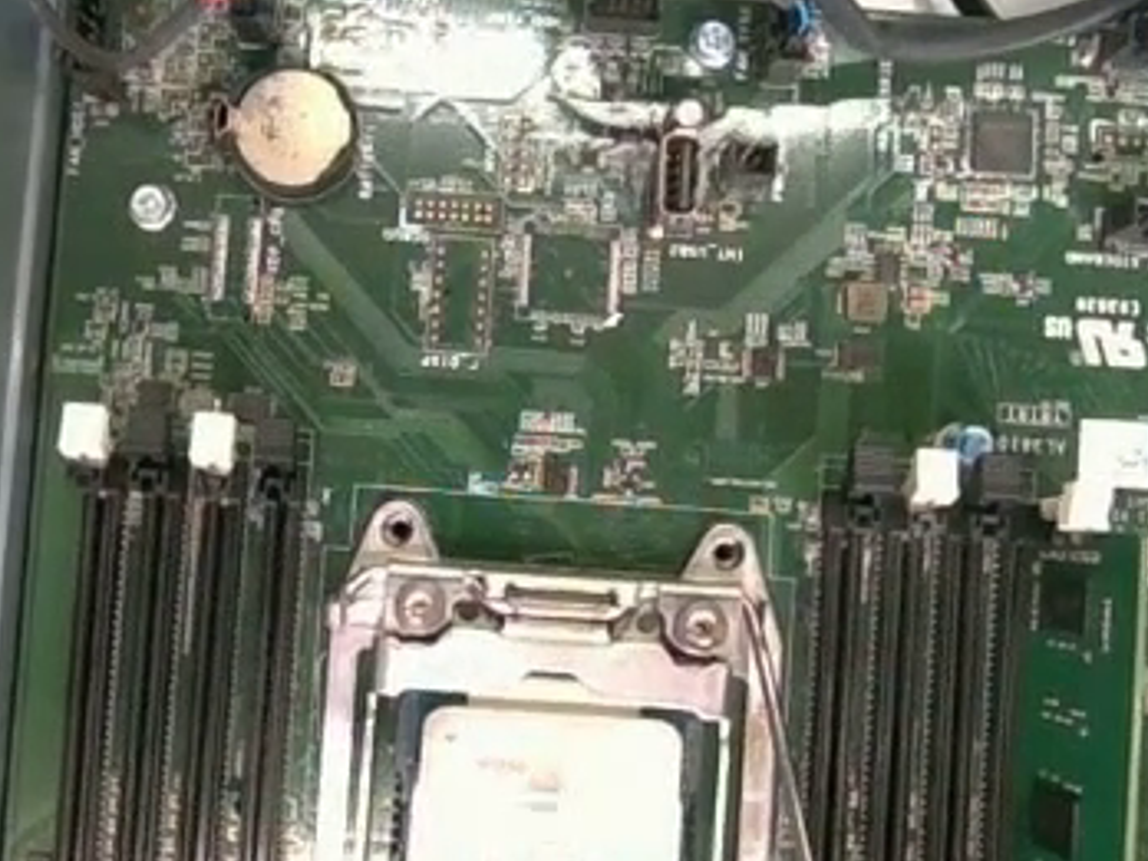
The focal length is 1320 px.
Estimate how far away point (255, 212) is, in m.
0.225
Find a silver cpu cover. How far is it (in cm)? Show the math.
Pixel: (529, 724)
Edges: (322, 774), (773, 802)
Size in pixels = √((773 - 322)² + (802 - 774)²) = 452 px
Physical size ≈ 7.5 cm
Distance = focal length · physical size / size in pixels = 1320 · 7.5 / 452 = 21.9 cm
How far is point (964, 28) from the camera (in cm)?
22.0
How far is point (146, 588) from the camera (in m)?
0.218
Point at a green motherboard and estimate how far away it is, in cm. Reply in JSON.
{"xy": [605, 288], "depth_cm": 22.5}
